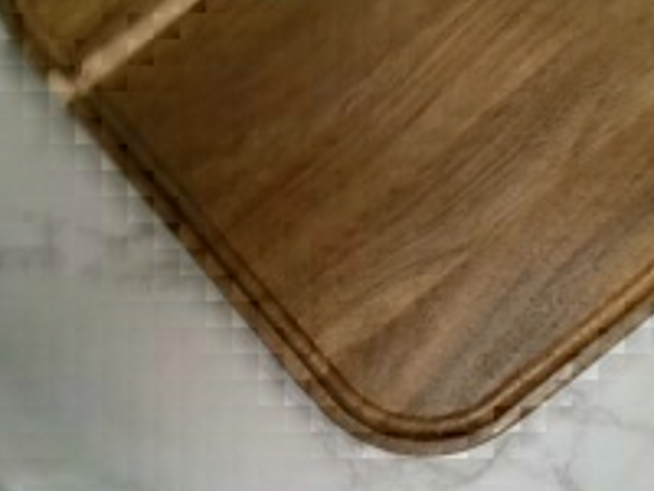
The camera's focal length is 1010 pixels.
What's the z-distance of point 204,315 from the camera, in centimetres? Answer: 43.0 cm
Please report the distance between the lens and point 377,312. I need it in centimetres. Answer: 41.3 cm
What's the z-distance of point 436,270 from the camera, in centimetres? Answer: 41.4 cm
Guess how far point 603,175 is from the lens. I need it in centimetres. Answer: 41.5 cm
